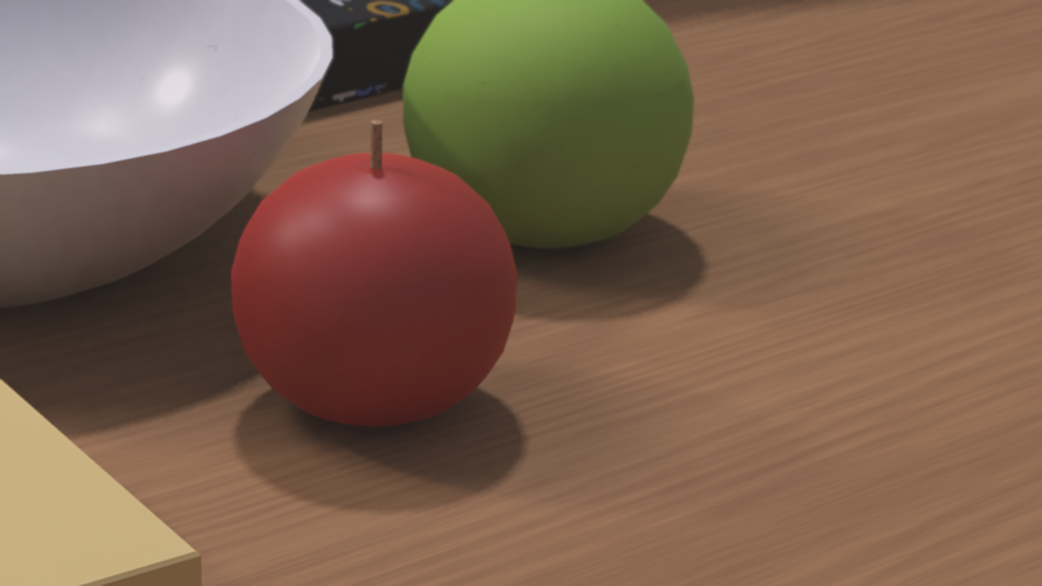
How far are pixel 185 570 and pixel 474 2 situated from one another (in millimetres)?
224

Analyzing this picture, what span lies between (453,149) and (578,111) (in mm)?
33

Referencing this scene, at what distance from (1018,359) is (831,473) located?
3.10 inches

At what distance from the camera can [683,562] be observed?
1.685ft

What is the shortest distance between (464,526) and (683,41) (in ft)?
1.063

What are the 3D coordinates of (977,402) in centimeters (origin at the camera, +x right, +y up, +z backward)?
(10.4, -2.5, -58.5)

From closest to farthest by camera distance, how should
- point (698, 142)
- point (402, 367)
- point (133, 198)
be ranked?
point (402, 367) < point (133, 198) < point (698, 142)

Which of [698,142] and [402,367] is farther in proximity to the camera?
[698,142]

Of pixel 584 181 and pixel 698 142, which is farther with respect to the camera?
pixel 698 142

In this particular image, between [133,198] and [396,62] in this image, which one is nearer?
[133,198]

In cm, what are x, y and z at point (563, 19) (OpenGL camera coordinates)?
(1.0, 6.6, -62.5)

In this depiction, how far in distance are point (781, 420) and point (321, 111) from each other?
8.77 inches

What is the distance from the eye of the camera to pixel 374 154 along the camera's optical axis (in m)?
0.547

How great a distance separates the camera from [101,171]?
1.834 ft

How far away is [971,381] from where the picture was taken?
0.595 metres

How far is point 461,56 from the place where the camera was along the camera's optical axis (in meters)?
0.626

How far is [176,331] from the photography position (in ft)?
1.985

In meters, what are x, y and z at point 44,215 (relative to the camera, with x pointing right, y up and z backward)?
(-0.104, 0.017, -0.562)

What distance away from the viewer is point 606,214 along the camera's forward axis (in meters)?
0.634

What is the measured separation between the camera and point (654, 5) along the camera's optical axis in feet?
2.787

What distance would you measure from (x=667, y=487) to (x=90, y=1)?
0.250 metres

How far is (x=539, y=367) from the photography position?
594 mm

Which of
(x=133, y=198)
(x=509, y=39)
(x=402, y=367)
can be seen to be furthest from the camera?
(x=509, y=39)
